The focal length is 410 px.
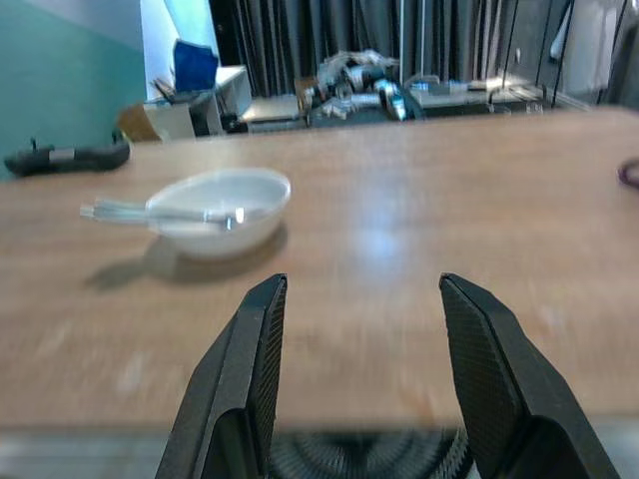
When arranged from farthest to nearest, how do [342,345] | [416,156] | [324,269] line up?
[416,156] > [324,269] > [342,345]

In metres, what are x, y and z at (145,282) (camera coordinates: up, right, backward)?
(-0.046, -0.166, -0.380)

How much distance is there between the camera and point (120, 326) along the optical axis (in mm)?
328

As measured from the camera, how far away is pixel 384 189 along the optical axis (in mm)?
521

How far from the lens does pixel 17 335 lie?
33.0cm

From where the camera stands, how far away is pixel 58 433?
24.8 centimetres

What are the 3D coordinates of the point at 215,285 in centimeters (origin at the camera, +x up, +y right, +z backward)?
(-4.7, -9.6, -36.6)

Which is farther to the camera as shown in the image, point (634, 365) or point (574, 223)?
point (574, 223)

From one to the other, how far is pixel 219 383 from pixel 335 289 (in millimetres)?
280

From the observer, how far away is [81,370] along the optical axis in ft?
0.951

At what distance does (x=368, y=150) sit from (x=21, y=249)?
1.629 feet

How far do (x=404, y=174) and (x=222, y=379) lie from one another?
0.519 metres

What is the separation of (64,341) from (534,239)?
1.394 ft

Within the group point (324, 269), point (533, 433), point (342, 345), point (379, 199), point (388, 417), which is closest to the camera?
point (533, 433)

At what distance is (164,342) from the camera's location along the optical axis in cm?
30.8

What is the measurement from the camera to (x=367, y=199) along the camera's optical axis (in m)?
0.498

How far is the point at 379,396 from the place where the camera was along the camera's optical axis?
0.827 ft

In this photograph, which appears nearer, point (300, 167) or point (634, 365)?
point (634, 365)

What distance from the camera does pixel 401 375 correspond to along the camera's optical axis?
264mm

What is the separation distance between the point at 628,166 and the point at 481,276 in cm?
31.0

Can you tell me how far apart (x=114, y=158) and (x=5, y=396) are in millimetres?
497

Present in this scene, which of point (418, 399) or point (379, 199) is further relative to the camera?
point (379, 199)

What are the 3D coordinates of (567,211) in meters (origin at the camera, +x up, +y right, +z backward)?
(0.026, 0.267, -0.432)
